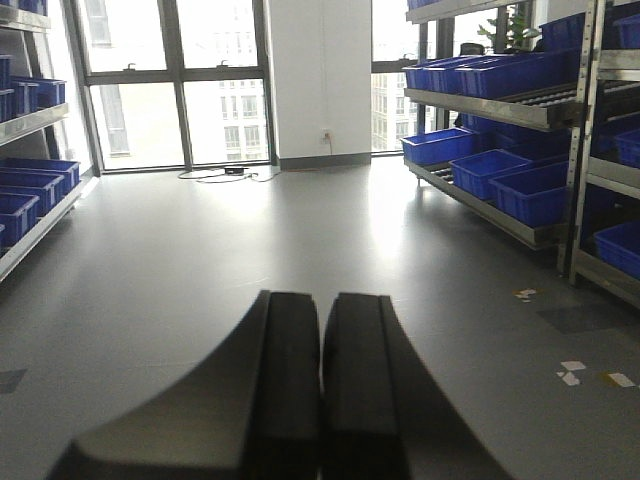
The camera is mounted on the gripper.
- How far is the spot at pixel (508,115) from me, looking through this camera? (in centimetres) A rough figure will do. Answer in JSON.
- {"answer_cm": 224}
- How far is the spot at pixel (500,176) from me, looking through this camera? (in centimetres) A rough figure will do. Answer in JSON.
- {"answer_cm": 248}
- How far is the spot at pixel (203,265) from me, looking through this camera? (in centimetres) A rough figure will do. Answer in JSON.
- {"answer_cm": 245}
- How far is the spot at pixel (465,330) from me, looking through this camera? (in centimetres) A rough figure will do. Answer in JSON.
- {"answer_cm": 181}
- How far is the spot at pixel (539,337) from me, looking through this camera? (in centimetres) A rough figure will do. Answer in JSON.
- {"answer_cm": 175}
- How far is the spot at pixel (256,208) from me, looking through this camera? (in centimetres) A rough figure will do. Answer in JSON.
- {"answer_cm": 328}
